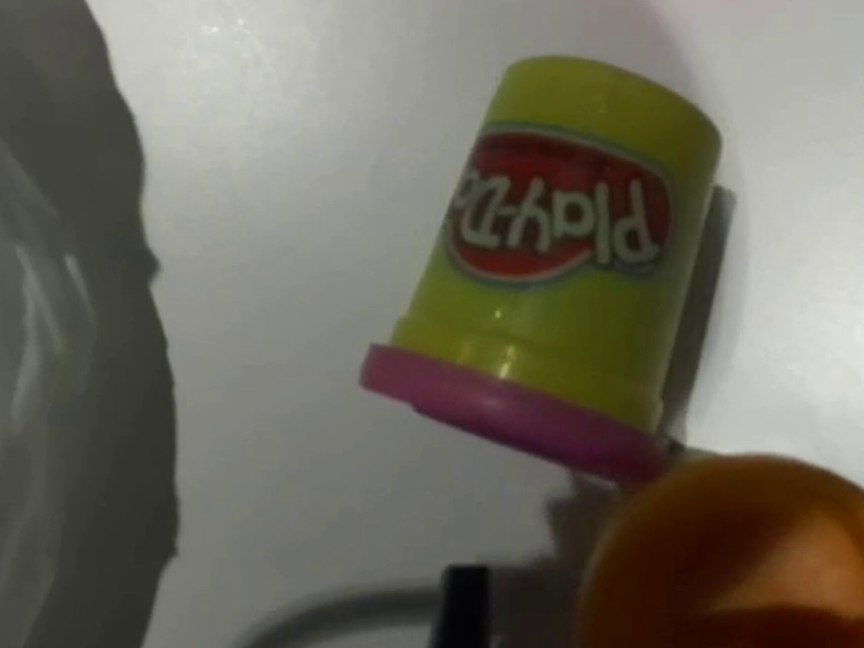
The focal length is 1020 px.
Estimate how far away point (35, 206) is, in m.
0.173
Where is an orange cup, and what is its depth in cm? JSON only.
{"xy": [757, 612], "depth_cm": 15.3}
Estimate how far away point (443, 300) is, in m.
0.149
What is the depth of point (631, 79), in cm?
14.7
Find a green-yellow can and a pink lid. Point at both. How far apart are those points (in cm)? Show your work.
Green-yellow can: pixel (529, 348), depth ≈ 14.2 cm
Pink lid: pixel (473, 401), depth ≈ 14.3 cm
Gap across the image ≈ 1.1 cm
Depth gap = 14.3 − 14.2 = 0.1 cm
Distance = √(gap across the image² + depth gap²) = √(1.1² + 0.1²) = 1.1 cm
